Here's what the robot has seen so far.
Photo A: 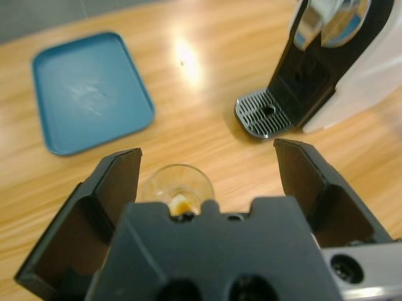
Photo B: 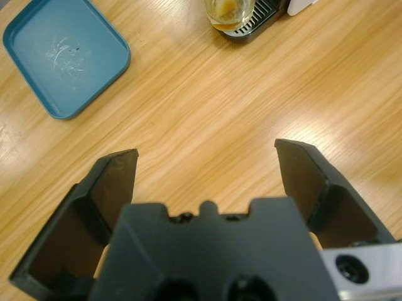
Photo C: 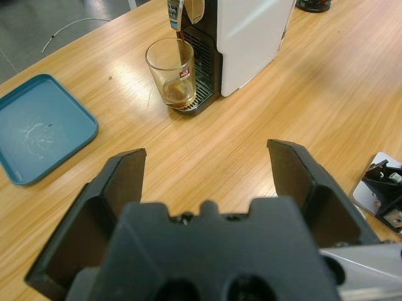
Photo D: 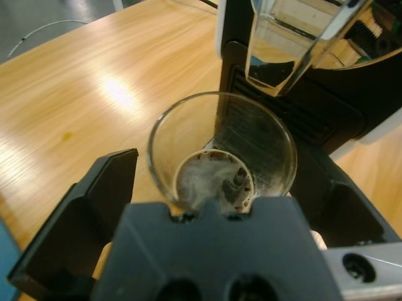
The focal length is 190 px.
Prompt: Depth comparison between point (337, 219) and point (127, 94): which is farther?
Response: point (127, 94)

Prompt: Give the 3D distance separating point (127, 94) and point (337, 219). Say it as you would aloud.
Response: two hundred fifty-three millimetres

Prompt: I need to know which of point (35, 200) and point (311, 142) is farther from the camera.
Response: point (35, 200)

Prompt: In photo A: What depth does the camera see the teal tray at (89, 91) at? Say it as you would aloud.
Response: three hundred nineteen millimetres

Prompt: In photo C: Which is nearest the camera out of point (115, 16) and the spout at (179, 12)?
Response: the spout at (179, 12)

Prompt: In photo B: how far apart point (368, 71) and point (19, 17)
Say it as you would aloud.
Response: five hundred ninety millimetres

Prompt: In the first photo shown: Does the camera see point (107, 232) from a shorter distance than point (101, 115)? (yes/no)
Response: yes

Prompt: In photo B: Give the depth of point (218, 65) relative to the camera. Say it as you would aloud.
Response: two hundred eighty millimetres

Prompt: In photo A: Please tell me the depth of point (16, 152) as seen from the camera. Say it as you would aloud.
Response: two hundred seventy-five millimetres

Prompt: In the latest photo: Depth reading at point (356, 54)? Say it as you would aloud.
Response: sixty-seven millimetres

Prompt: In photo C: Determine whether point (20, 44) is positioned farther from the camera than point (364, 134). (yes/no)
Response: yes

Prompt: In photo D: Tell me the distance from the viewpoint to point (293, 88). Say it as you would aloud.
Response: ninety-four millimetres

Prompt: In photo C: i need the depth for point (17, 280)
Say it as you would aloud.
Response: two hundred forty-seven millimetres

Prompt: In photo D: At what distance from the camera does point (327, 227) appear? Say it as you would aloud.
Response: eighty millimetres

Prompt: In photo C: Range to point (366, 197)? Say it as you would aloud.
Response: two hundred seventy-six millimetres

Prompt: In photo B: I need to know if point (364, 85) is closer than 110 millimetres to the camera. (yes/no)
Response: no

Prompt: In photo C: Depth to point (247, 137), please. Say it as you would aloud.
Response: three hundred thirty-five millimetres

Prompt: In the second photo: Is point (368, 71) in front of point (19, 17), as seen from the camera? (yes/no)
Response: yes

